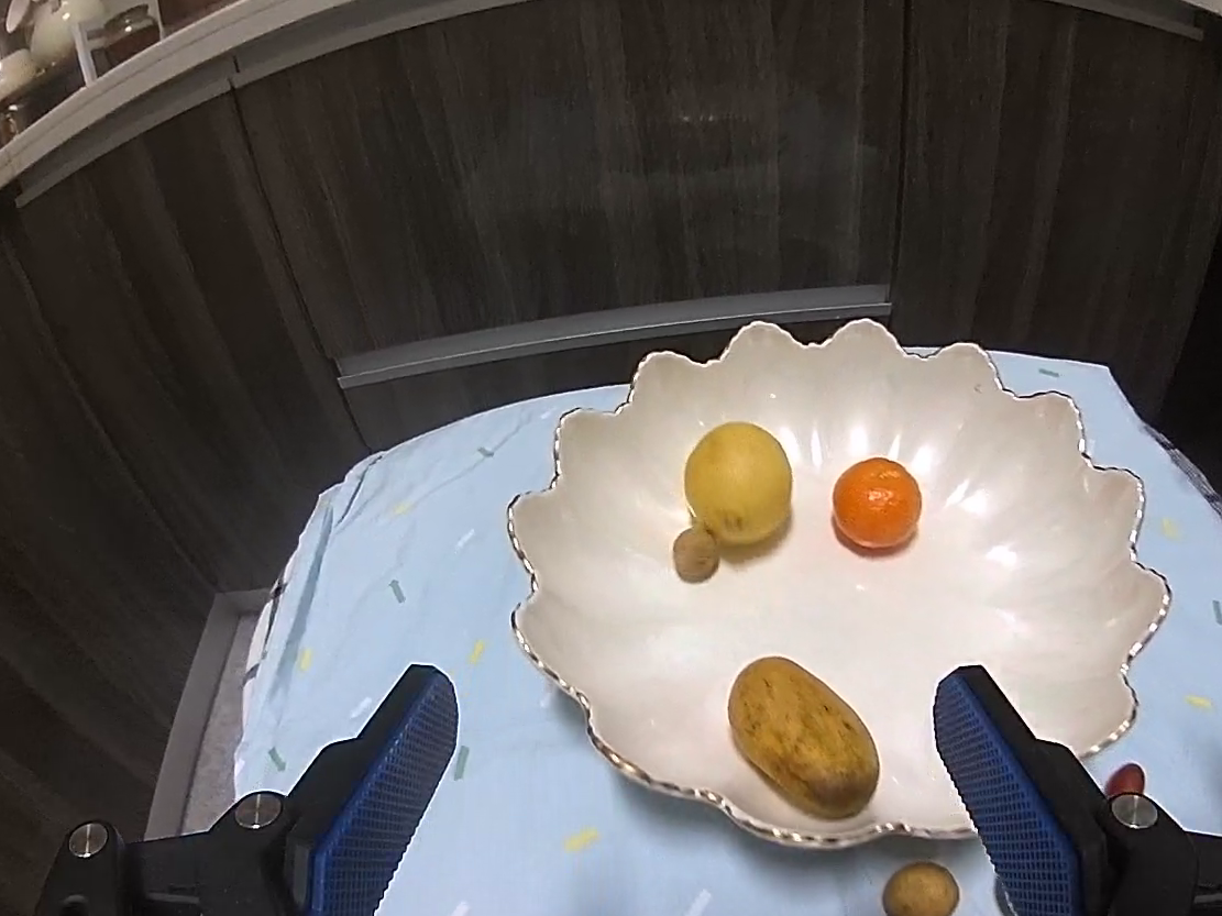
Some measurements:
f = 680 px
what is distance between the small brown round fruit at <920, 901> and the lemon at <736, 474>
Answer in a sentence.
A string stretched from the small brown round fruit at <920, 901> to the lemon at <736, 474> would measure 198 millimeters.

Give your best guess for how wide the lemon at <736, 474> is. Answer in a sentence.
To fit around the lemon at <736, 474>, the fingers should spread 50 millimeters.

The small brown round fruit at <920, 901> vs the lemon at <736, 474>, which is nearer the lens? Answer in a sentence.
Of the small brown round fruit at <920, 901> and the lemon at <736, 474>, the shallower in depth is the small brown round fruit.

